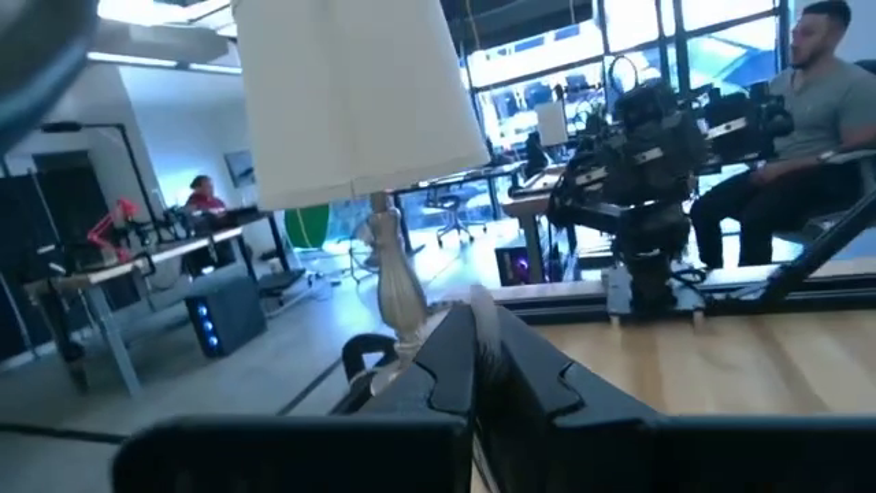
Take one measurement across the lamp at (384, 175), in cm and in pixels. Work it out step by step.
Actual size ≈ 22.2 cm
Opposite edges: (259, 193), (486, 162)
Apparent size = sqrt((486 - 259)^2 + (193 - 162)^2) = 229 px
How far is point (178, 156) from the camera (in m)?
4.11
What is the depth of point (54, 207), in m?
3.65
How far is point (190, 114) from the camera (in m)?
4.23
